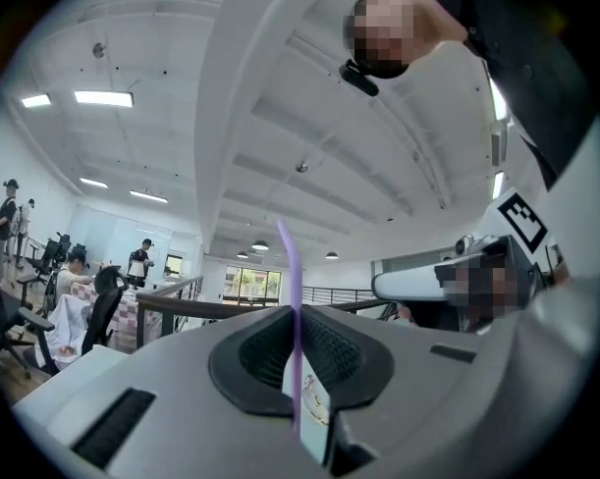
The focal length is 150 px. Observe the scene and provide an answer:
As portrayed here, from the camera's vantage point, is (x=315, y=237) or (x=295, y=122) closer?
(x=295, y=122)

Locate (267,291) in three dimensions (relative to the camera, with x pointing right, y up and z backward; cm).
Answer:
(-160.8, -257.9, -706.7)

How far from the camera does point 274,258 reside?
7335 millimetres

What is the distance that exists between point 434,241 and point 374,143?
399.5 centimetres

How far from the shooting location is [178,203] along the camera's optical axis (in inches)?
158.32

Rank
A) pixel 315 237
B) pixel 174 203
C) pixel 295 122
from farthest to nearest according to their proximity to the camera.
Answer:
1. pixel 315 237
2. pixel 174 203
3. pixel 295 122

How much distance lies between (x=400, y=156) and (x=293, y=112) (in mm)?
2271

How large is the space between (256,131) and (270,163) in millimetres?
879

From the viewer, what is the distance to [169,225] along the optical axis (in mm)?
3903

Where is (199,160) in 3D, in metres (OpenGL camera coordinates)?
(-0.923, 0.732, -1.112)

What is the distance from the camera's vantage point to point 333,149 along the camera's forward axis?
2.568 metres

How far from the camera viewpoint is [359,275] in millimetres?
6262

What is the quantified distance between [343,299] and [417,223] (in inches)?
180.84

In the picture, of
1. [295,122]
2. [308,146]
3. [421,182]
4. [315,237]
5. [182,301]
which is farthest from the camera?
[315,237]

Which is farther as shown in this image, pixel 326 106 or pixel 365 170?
pixel 365 170

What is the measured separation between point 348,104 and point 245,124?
1.761m

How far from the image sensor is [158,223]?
3723 millimetres

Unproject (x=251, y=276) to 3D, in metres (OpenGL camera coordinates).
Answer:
(-2.339, -1.802, -6.903)

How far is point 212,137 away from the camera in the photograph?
0.901 metres

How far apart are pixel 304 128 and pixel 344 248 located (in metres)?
5.538

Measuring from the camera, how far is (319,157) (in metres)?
2.789

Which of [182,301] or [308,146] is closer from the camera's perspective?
[182,301]

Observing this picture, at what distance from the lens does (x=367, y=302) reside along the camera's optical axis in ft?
4.524
